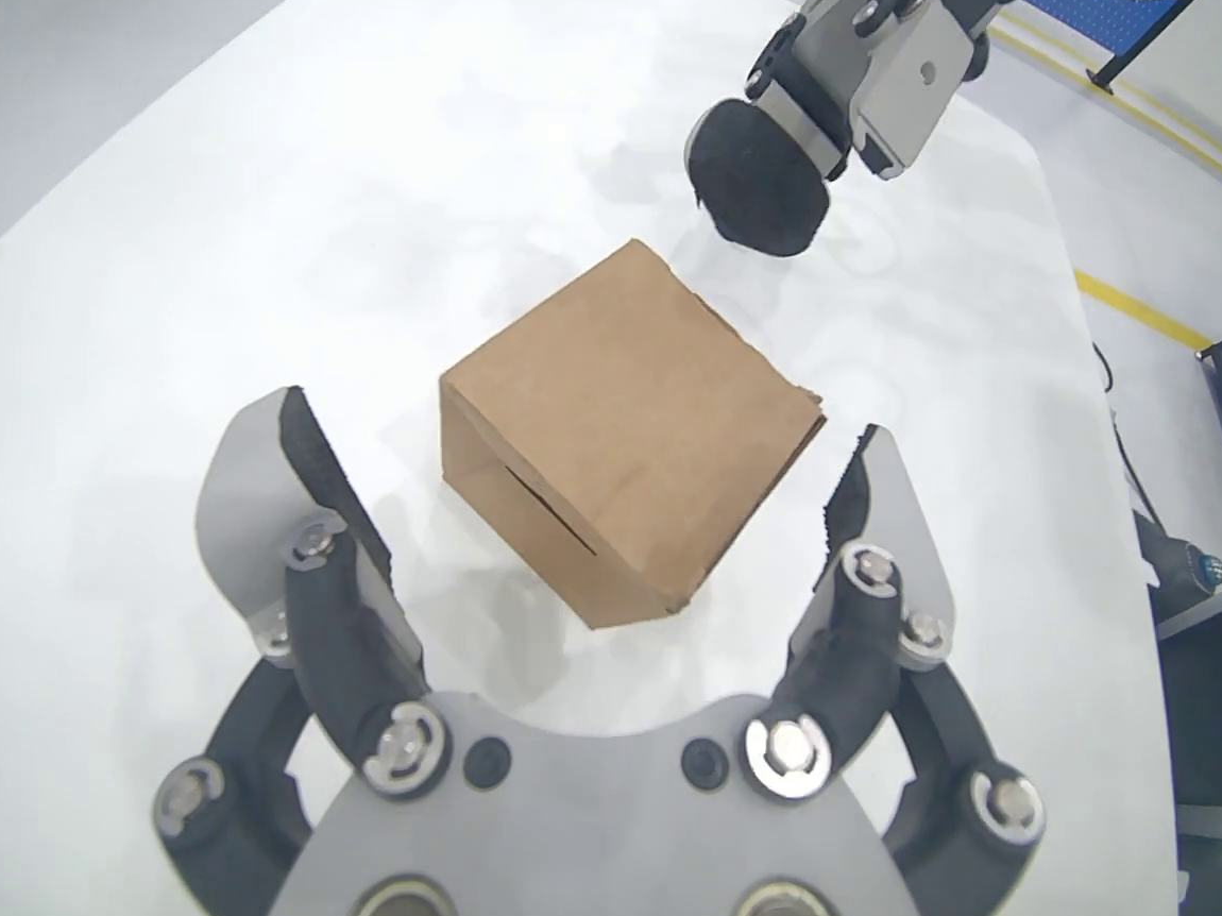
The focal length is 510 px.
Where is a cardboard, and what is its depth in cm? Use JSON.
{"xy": [616, 433], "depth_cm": 13.8}
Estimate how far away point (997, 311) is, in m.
0.342
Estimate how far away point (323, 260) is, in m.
0.219
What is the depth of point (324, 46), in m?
0.277
